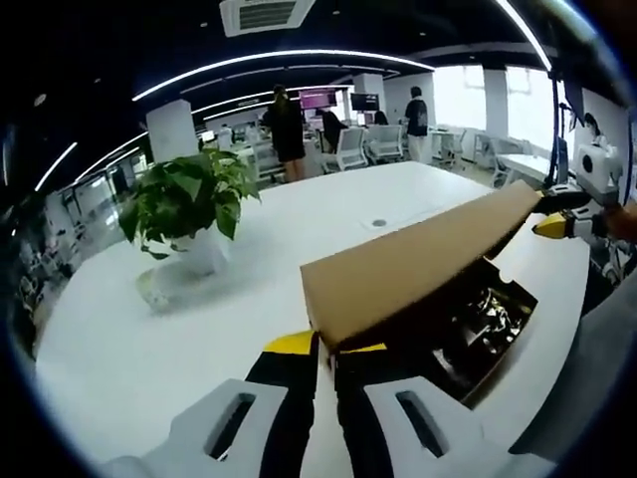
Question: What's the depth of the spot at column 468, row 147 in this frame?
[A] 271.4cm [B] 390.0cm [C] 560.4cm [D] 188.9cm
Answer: B

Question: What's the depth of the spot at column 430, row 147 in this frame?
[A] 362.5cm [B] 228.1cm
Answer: A

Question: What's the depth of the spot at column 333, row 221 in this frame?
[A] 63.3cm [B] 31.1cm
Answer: A

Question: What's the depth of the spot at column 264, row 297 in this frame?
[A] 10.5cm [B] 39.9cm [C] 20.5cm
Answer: B

